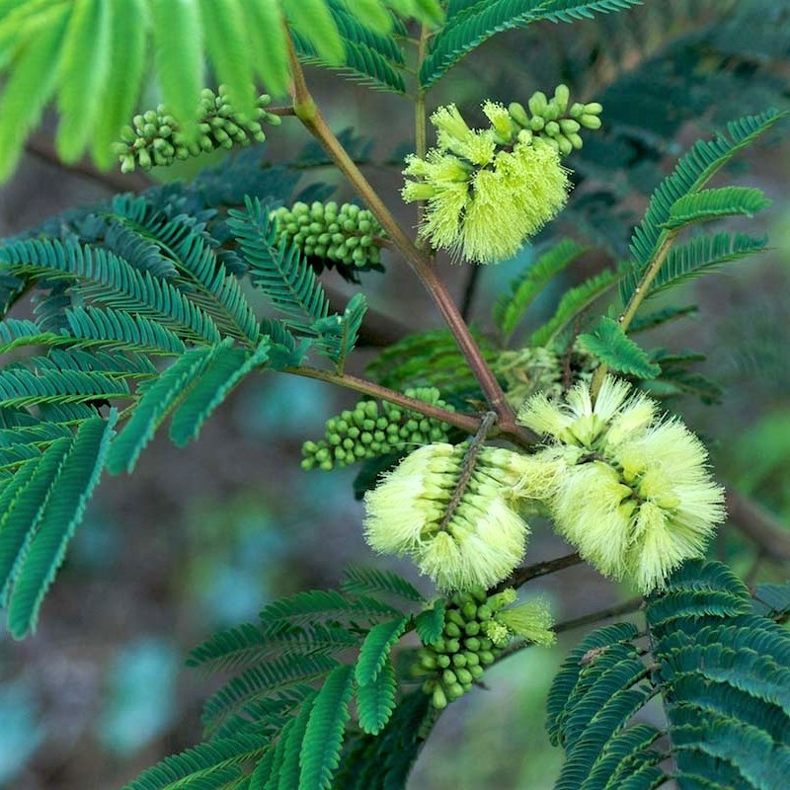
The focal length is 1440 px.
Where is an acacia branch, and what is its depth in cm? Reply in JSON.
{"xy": [407, 253], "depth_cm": 36.0}
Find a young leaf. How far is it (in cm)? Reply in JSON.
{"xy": [57, 523], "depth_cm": 30.6}
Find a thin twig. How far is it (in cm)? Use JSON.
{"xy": [389, 395], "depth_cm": 35.7}
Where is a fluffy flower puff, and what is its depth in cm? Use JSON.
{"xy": [626, 482], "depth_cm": 34.2}
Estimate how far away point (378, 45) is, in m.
0.37
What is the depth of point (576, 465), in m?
0.34
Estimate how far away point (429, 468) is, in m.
0.34
